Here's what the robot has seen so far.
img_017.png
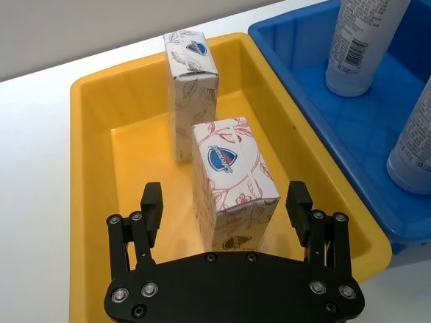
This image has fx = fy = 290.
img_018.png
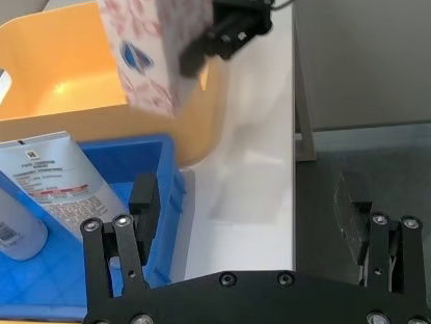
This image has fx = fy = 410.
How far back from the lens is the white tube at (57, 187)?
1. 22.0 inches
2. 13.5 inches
2.
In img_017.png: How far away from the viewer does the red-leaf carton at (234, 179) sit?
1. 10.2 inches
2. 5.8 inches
2.
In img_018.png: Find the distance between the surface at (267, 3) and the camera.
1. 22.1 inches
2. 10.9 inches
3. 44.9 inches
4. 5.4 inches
2.
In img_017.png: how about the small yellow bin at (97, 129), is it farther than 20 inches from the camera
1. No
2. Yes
1.
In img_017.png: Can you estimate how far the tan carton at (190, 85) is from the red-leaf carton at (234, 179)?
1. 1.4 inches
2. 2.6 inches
2.
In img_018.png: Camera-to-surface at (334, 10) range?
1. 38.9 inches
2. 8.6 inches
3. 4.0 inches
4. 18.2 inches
1.
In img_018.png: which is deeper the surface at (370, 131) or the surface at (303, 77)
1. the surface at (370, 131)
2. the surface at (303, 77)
1.
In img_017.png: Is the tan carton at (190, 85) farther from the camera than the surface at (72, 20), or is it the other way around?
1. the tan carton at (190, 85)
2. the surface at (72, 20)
2.
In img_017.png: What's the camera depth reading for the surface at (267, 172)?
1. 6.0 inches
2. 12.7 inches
1.
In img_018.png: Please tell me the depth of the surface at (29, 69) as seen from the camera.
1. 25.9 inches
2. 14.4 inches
1.
